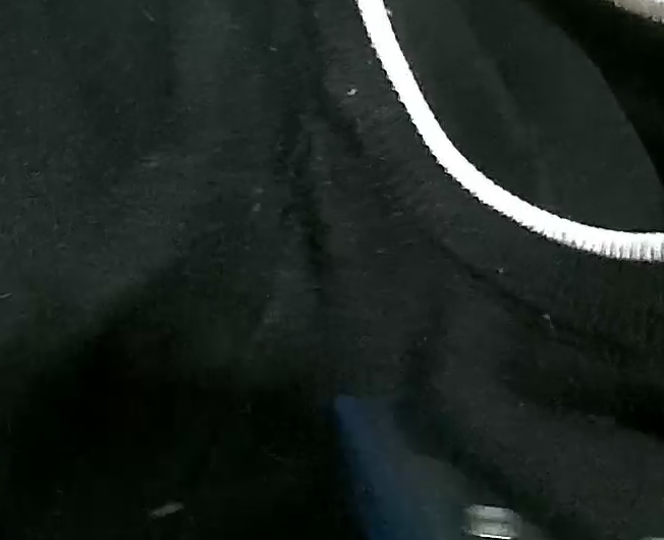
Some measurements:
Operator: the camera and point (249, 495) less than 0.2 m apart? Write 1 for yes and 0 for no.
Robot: 1
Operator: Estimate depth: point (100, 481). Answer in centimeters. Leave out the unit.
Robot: 9.8
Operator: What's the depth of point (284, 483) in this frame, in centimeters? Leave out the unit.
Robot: 11.1
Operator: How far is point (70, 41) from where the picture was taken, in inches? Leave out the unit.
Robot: 5.1
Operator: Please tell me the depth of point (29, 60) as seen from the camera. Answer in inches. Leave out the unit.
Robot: 4.8
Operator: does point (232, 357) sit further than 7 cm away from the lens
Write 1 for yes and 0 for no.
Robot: 1
